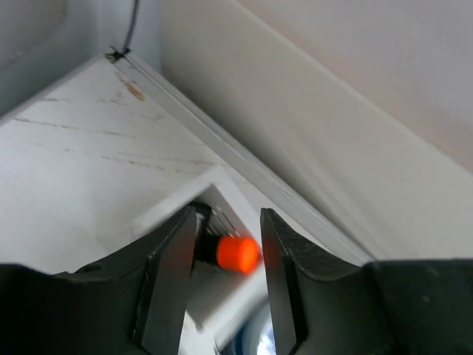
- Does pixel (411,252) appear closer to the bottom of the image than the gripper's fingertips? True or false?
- True.
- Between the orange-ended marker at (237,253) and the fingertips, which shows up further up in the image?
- The fingertips.
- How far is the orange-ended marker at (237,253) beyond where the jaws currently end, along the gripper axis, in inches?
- 0.7 in.
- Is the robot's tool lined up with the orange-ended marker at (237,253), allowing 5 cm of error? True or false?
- False.
